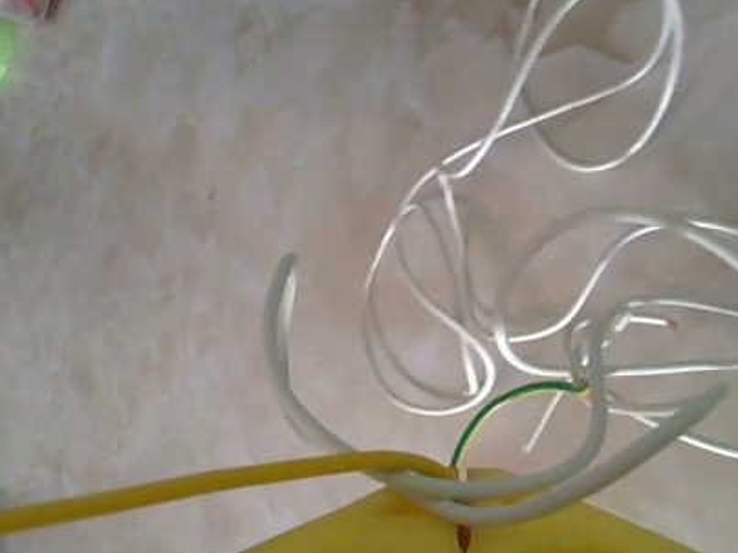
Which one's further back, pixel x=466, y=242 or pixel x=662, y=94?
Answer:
Pixel x=466, y=242, by depth.
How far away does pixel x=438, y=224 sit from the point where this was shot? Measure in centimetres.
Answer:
19.2 centimetres, roughly.
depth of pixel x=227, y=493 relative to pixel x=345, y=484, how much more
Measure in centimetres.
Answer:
Looks like 3.8 centimetres.
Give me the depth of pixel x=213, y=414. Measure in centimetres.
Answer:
Approximately 25.3 centimetres.
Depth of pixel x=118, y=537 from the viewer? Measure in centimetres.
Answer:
Somewhere near 28.5 centimetres.
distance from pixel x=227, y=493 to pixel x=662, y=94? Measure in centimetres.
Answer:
Approximately 17.8 centimetres.
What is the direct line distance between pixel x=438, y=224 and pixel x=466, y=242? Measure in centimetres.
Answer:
approx 1.1 centimetres
